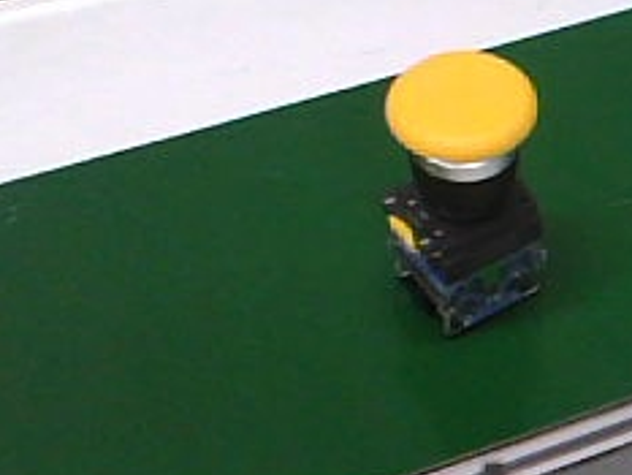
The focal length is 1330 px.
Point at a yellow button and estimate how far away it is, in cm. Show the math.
Location: (462, 107)
Edge pixels: (386, 107), (535, 107)
Apparent size = 535 - 386 = 149 px
Real size ≈ 3.6 cm
Depth = focal length × real size / apparent size = 1330 × 3.6 / 149 = 32.1 cm
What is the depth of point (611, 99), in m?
0.439
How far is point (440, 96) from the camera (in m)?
0.322
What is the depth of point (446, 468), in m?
0.352
